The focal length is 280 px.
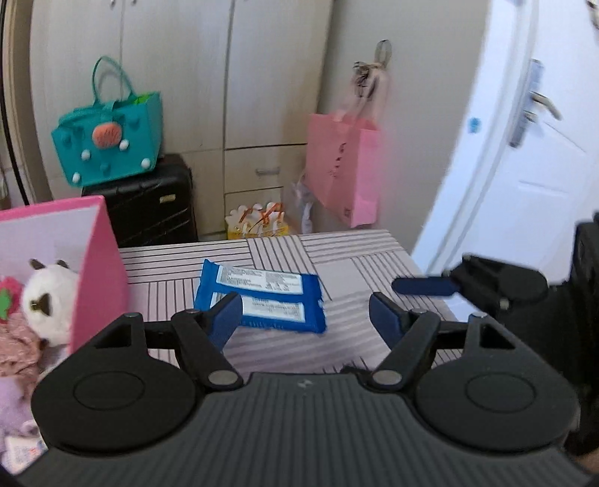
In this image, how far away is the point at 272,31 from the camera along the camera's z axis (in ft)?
2.458

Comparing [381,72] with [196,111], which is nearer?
[381,72]

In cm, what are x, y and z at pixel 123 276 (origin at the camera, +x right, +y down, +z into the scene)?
(-18.8, 4.8, 24.7)

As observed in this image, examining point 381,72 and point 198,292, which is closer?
point 198,292

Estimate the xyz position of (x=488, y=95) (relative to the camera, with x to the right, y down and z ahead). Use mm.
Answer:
(356, -260, 403)

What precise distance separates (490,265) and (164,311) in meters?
0.305

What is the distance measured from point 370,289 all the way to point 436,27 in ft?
1.821

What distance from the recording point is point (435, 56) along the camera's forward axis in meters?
0.459

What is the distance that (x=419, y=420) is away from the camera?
4.2cm

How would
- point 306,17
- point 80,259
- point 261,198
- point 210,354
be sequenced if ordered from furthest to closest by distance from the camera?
point 261,198
point 306,17
point 80,259
point 210,354

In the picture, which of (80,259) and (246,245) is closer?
(80,259)

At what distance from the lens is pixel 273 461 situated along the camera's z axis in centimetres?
3.4

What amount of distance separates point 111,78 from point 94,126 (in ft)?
0.733

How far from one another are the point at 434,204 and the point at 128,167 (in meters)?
0.782

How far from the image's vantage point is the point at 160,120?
2.473 feet

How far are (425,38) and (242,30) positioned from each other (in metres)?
0.564

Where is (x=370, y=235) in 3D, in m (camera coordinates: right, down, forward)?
(0.102, 0.006, 0.416)

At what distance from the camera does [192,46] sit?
679 millimetres

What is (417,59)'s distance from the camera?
511mm

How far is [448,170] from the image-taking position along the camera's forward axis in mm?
495

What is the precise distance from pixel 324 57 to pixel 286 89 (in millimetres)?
190

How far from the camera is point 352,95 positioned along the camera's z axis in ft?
2.342

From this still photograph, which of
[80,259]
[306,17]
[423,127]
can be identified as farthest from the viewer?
[306,17]
